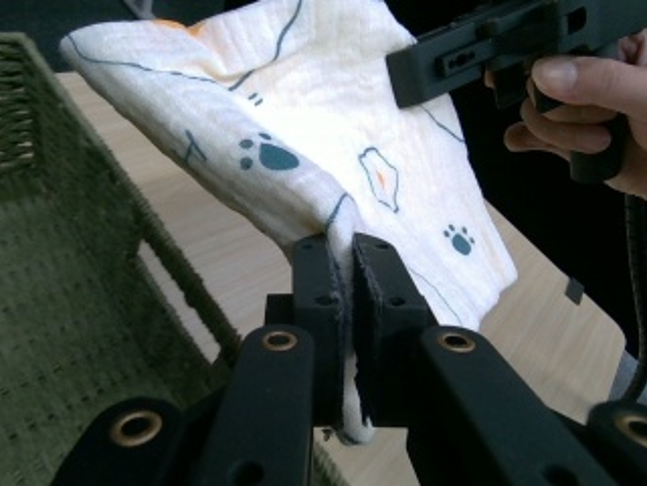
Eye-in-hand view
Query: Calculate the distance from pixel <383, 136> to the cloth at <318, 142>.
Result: The cloth at <318, 142> lies at a distance from pixel <383, 136> of about 0.034 m.
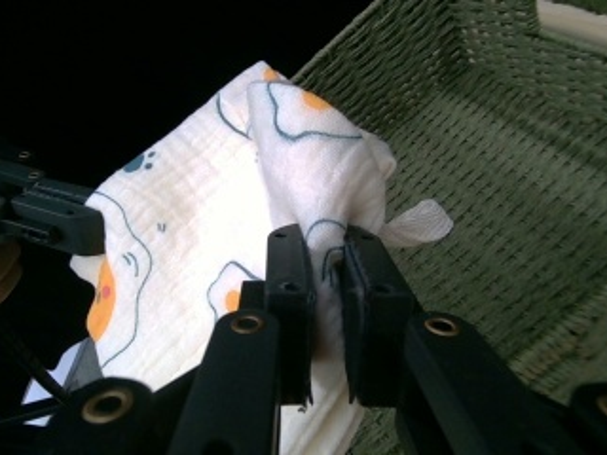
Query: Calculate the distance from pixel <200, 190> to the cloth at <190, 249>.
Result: The cloth at <190, 249> lies at a distance from pixel <200, 190> of about 0.025 m.
